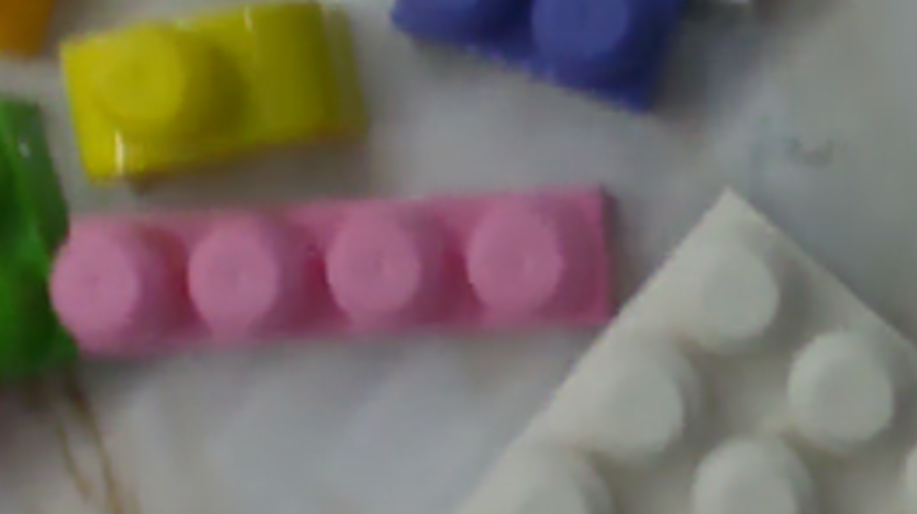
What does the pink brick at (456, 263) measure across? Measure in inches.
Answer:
1.2 inches
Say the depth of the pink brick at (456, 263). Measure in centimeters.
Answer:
35.6 centimeters
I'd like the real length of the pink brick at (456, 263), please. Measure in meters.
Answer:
0.124 meters
